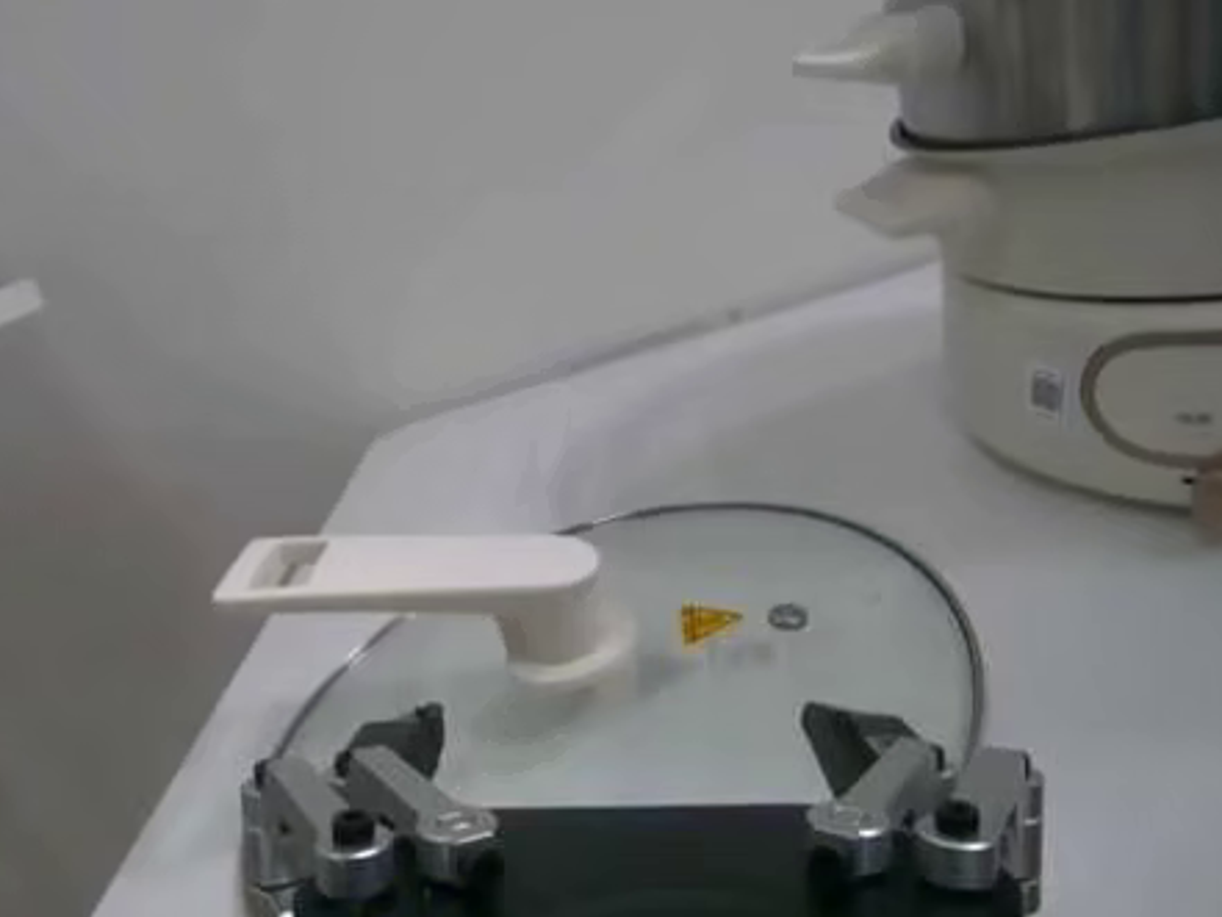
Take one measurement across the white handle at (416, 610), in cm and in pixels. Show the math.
Actual size ~ 13.5 cm
Edge pixels: (259, 610), (622, 610)
Apparent size = 622 - 259 = 363 px
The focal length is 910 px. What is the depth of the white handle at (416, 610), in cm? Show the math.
Distance from the camera = focal length * actual size / apparent size = 910 * 13.5 / 363 = 33.8 cm
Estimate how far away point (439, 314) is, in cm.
75.3
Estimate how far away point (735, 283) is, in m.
0.733
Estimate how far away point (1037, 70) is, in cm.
30.8
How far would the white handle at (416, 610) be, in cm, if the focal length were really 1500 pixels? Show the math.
Distance from the camera = focal length * actual size / apparent size = 1500 * 13.5 / 363 = 55.8 cm
